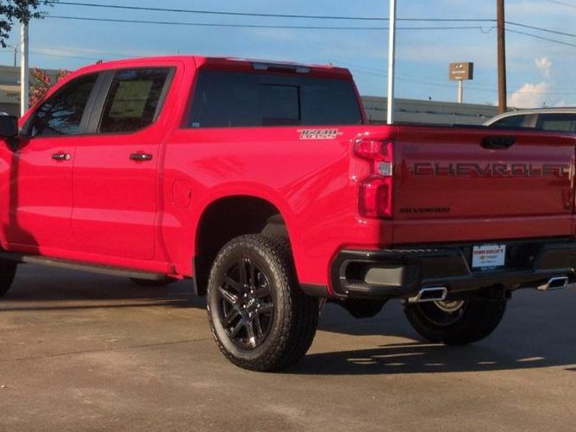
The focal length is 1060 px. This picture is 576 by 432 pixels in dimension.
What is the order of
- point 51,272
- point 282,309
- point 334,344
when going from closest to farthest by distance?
point 282,309, point 334,344, point 51,272

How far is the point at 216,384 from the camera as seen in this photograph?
20.8 ft

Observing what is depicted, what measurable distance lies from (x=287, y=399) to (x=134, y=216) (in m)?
2.19

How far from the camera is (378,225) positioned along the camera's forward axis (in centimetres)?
593

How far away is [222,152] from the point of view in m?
6.87

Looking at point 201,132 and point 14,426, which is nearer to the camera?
point 14,426

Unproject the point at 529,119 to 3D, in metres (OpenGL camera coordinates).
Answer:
(3.36, 1.35, -14.84)

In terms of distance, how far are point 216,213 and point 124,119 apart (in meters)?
1.32

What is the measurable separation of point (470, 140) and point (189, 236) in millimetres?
2024

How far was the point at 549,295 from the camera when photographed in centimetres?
1046

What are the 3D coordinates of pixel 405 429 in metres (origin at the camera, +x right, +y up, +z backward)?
(0.60, -1.10, -5.48)

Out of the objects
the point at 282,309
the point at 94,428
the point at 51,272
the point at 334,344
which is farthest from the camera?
the point at 51,272

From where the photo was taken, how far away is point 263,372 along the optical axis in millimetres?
6679

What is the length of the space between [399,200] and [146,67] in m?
2.77

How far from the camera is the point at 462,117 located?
70045mm

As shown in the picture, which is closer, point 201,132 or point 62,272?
point 201,132

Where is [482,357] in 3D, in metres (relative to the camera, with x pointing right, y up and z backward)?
(1.36, -0.99, -7.46)

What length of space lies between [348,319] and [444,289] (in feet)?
9.03

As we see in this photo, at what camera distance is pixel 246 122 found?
7.86 metres

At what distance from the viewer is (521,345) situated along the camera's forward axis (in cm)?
791

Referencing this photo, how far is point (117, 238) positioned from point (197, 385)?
6.14ft

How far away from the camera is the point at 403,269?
5906 mm

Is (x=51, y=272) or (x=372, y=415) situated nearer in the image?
(x=372, y=415)
